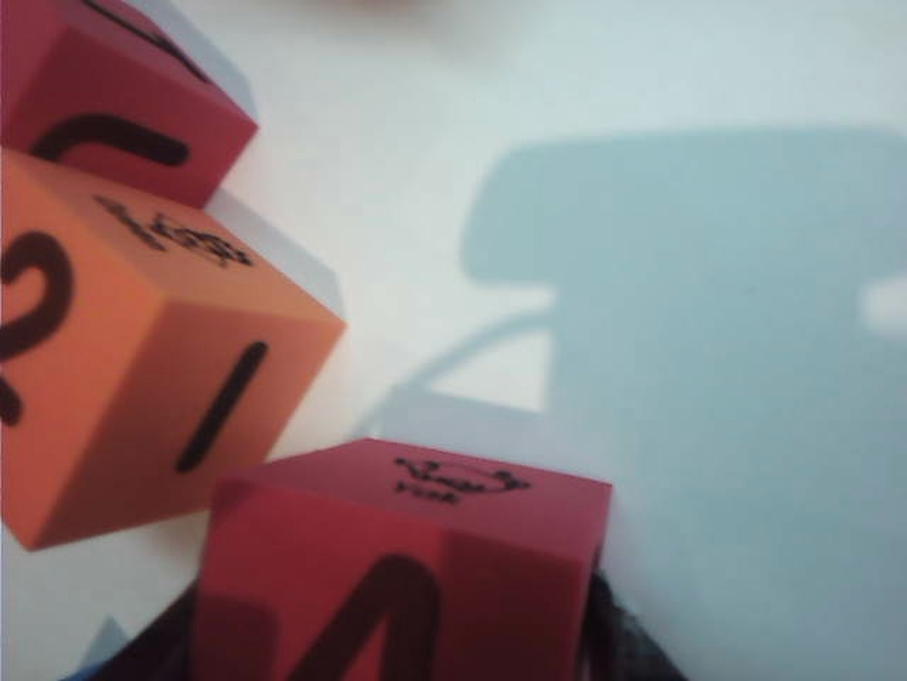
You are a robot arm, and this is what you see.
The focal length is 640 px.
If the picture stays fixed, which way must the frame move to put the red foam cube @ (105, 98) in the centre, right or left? left
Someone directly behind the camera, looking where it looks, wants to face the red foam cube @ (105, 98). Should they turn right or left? left
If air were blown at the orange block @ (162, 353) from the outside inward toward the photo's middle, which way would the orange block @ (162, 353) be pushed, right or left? right
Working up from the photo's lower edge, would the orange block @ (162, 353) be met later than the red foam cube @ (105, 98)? no
